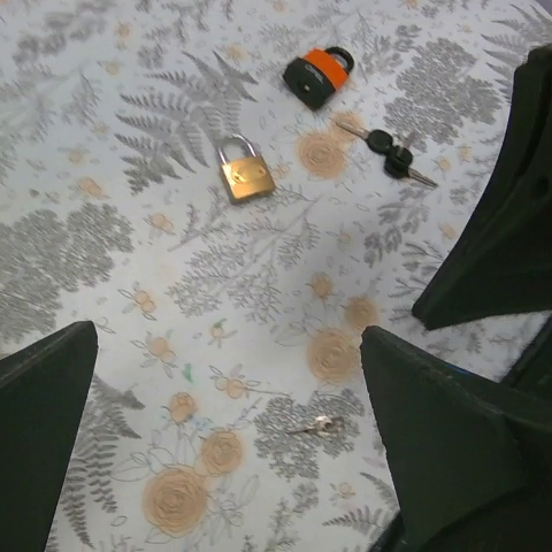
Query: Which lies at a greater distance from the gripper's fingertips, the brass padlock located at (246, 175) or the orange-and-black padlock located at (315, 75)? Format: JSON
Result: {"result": "orange-and-black padlock"}
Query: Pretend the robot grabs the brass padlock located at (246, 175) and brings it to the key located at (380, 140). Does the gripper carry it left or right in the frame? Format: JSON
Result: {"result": "right"}
